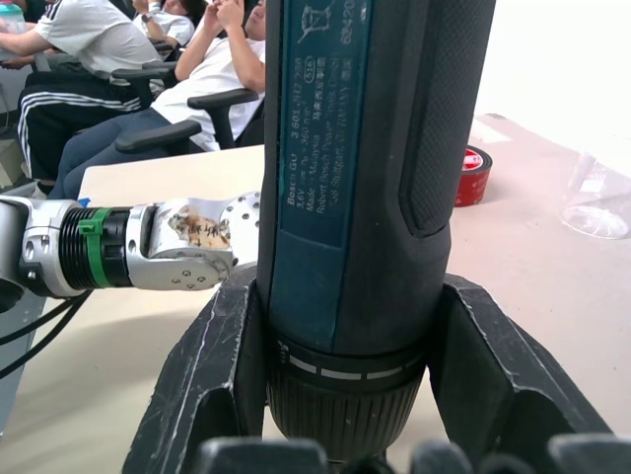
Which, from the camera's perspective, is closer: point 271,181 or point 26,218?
point 271,181

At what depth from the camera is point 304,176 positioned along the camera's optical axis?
0.201 feet

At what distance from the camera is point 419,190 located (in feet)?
0.20

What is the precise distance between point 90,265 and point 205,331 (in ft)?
0.72

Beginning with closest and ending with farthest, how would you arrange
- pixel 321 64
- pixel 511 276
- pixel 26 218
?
pixel 321 64, pixel 26 218, pixel 511 276

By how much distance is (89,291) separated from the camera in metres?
0.27

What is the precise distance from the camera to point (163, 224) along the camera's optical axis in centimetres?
24.8

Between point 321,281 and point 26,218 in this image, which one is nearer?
point 321,281

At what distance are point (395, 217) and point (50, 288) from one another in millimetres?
270

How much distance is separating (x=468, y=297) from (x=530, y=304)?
33.8 cm

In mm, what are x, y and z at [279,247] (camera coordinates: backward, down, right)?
(-67, 3, -7)

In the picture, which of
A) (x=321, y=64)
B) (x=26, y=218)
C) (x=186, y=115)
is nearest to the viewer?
(x=321, y=64)

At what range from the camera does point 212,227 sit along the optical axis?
0.25m

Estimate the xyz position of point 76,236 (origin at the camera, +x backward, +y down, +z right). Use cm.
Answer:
(-24.2, 0.3, -15.3)

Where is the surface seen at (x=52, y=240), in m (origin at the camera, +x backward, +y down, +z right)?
(-0.239, 0.005, -0.167)

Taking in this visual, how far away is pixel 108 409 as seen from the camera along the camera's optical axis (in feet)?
0.88

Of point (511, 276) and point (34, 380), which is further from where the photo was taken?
point (511, 276)

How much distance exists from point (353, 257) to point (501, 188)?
550mm

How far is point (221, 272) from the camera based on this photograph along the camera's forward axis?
26.2 centimetres

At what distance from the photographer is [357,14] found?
5.4 centimetres

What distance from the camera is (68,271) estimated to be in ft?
0.81

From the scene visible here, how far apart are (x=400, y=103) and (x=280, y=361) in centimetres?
5.3

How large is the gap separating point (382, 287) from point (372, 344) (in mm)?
12
